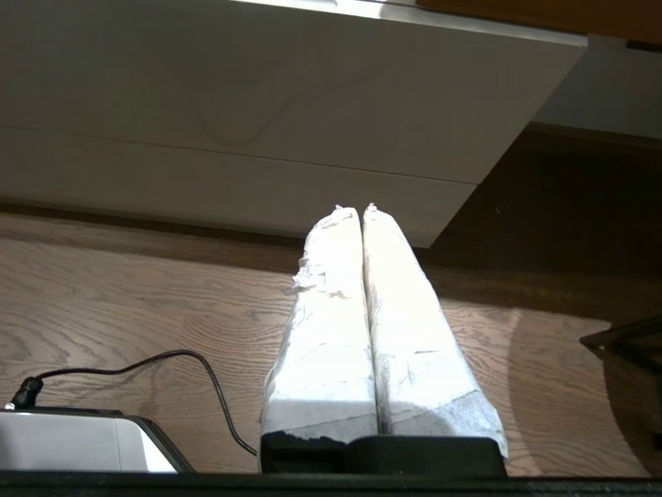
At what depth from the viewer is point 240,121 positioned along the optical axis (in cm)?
53.4

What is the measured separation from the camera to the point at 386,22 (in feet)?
1.25

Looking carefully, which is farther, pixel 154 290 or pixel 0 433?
pixel 154 290

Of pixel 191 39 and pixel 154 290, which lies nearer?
pixel 191 39

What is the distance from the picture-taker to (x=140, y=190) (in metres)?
0.75

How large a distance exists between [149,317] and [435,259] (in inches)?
23.47

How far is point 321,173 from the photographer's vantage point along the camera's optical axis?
63.3cm

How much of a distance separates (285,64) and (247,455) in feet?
2.17

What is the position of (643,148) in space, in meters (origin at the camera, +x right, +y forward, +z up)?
(0.757, 1.087, 0.243)

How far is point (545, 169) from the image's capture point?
105.4 centimetres

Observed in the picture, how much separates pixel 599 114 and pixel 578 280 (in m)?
0.38

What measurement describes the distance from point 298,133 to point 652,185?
947 millimetres

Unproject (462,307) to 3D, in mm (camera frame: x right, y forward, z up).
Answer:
(268, 916, -121)

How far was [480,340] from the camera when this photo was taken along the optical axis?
894 millimetres

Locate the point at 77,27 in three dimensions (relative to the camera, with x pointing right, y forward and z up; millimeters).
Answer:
(-243, 420, 212)

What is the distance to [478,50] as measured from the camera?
400mm

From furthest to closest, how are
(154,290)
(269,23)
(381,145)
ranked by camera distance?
(154,290) → (381,145) → (269,23)

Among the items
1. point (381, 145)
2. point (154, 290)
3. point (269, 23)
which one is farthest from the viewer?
point (154, 290)

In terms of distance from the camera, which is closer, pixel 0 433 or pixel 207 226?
pixel 0 433

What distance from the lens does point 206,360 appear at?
2.775 feet

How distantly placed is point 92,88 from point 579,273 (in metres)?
0.96

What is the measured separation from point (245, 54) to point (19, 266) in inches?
29.43

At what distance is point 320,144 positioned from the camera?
1.854 ft
